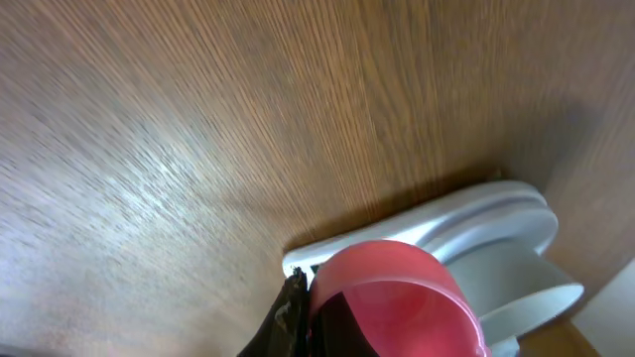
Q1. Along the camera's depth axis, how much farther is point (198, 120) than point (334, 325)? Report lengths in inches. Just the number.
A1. 3.4

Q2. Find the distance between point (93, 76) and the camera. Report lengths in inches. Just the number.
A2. 4.9

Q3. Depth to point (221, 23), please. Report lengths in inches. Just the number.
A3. 4.9

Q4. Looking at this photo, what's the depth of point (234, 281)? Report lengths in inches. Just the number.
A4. 10.0

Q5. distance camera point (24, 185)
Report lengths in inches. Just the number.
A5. 5.8

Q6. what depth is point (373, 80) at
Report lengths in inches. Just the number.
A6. 6.4

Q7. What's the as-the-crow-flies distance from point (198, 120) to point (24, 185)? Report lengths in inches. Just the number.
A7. 3.4

